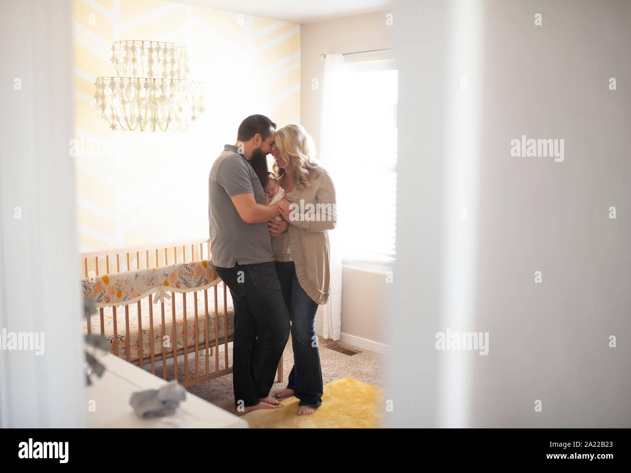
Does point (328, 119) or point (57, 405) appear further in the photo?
point (328, 119)

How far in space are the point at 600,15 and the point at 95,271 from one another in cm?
282

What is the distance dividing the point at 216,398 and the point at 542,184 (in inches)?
84.5

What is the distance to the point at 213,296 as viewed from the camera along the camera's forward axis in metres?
3.22

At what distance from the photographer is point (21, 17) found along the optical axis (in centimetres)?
118

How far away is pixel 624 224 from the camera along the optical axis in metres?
1.21

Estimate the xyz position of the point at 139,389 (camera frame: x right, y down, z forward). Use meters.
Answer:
(-0.43, 0.37, 1.37)

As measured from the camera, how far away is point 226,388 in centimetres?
304

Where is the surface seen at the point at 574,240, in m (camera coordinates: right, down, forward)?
(0.56, 0.01, 1.22)

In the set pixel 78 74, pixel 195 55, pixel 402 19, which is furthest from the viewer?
pixel 195 55

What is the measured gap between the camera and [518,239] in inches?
49.2

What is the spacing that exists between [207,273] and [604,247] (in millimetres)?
1816

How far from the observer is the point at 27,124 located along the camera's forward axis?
121 centimetres

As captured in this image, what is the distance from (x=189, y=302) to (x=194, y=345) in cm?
28

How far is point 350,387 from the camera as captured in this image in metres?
3.02

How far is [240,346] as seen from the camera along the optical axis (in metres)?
2.64

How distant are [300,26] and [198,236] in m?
1.70

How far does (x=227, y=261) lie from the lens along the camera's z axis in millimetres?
2477

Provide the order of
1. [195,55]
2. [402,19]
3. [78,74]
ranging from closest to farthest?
[402,19], [78,74], [195,55]

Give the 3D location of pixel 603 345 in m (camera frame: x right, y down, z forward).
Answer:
(0.64, 0.24, 1.25)

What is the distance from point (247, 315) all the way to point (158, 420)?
52.8 inches

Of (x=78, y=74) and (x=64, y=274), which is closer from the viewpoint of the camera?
(x=64, y=274)
